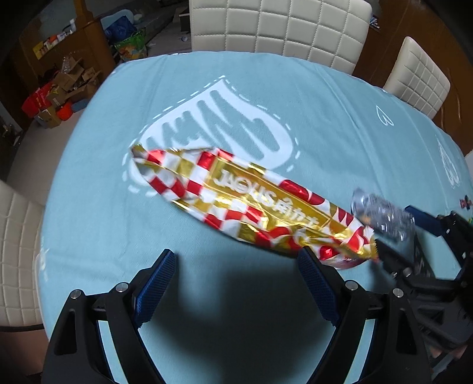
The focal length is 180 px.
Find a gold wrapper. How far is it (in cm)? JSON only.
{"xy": [242, 199], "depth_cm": 12.6}
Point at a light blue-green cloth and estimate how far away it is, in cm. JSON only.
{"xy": [237, 315], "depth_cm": 11.2}
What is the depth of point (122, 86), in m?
0.193
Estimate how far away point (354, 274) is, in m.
0.125
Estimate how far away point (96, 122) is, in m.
0.167
